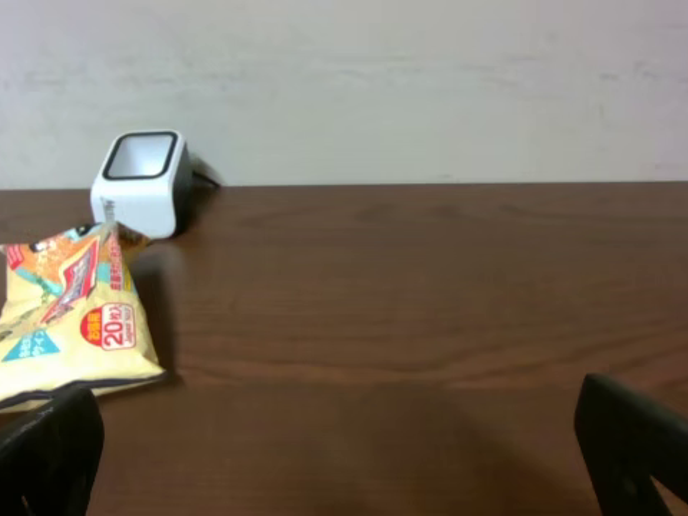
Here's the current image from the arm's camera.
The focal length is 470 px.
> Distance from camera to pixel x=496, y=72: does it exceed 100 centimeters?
No.
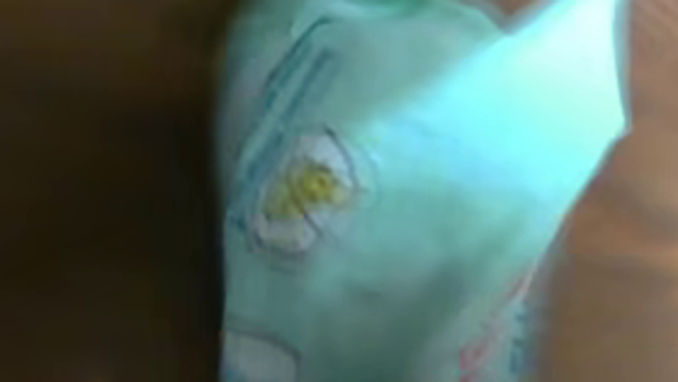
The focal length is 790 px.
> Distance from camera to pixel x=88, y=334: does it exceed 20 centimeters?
No.
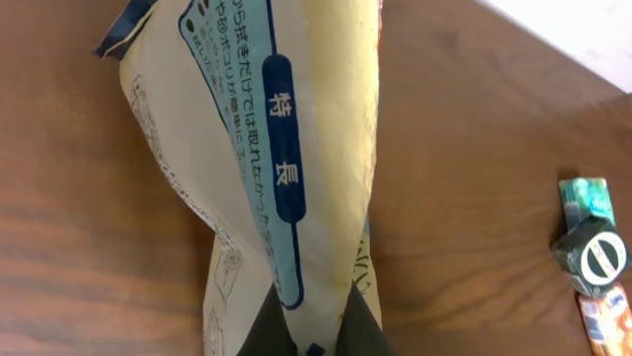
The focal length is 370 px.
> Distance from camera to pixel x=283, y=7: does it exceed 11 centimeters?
No.
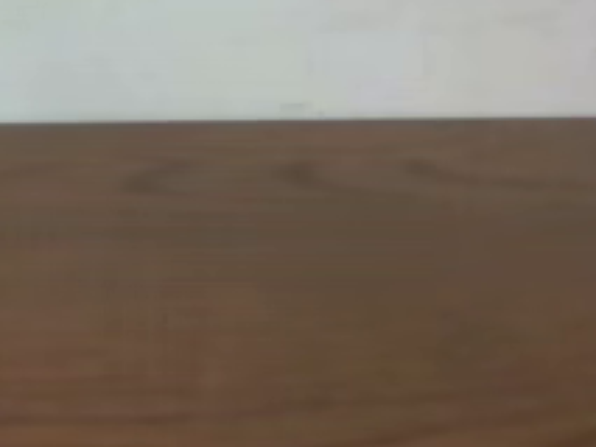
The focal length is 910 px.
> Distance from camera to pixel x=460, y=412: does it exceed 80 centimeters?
No.
